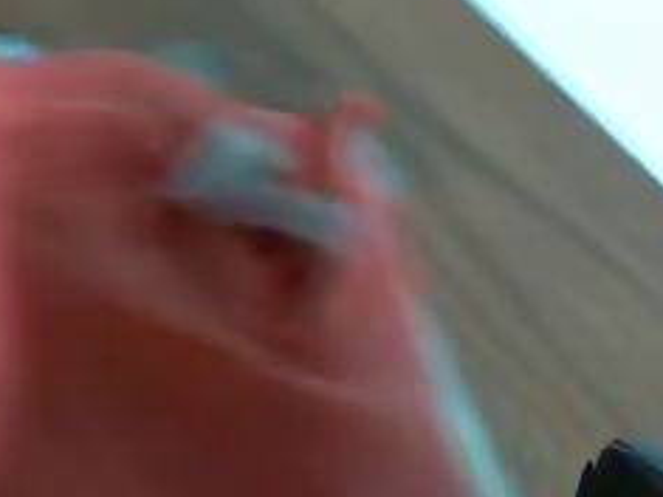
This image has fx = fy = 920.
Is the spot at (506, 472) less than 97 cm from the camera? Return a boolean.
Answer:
True
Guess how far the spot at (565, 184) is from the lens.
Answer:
Around 47.8 cm.
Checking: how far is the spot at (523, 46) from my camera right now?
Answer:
It's 50.3 cm away.
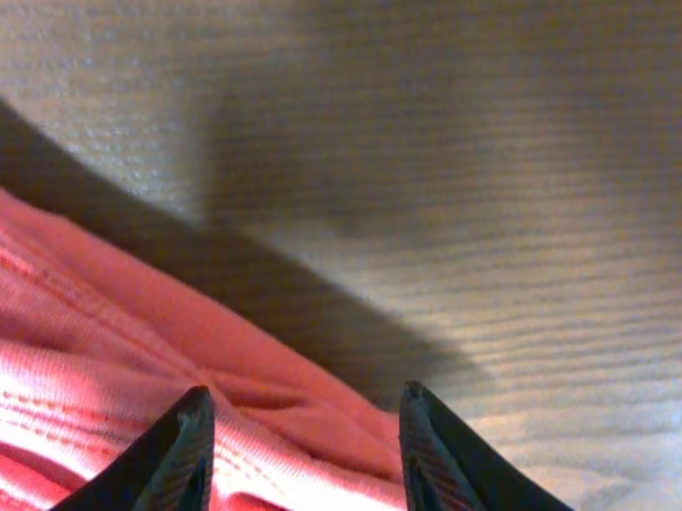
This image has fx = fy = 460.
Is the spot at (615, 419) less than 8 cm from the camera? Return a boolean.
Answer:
False
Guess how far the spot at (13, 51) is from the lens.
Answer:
Around 11.1 cm.
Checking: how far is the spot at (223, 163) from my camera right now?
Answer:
It's 12.6 cm away.
